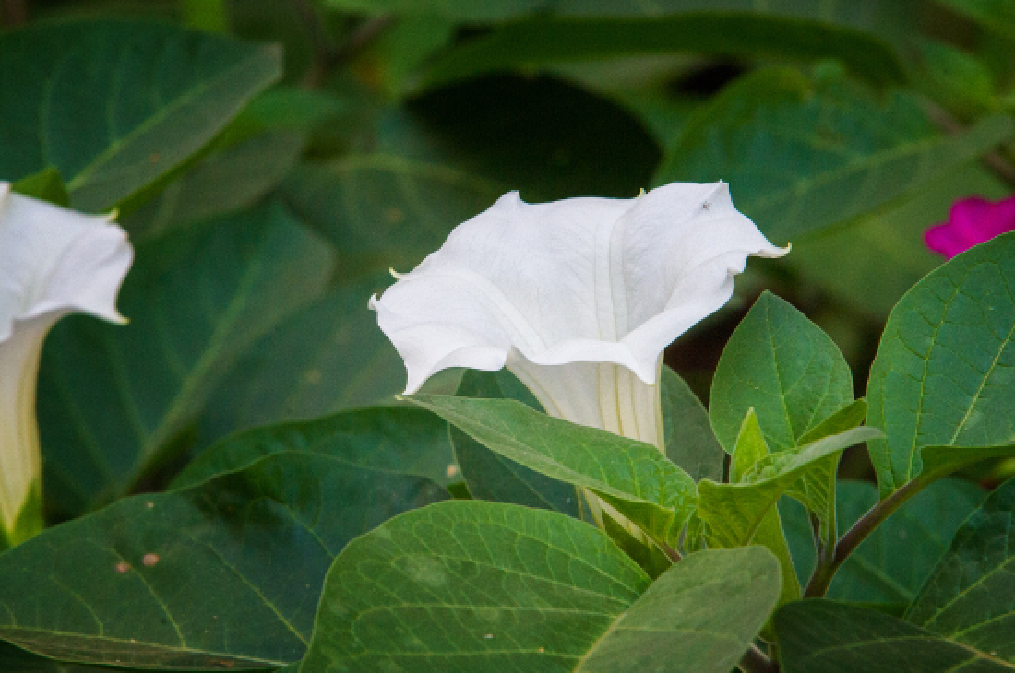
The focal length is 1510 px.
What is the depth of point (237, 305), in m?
0.54
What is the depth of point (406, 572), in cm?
30.3
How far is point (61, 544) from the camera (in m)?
0.37
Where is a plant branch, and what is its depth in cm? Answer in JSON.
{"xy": [859, 537], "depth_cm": 33.6}
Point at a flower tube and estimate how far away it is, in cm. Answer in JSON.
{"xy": [573, 297], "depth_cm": 37.0}
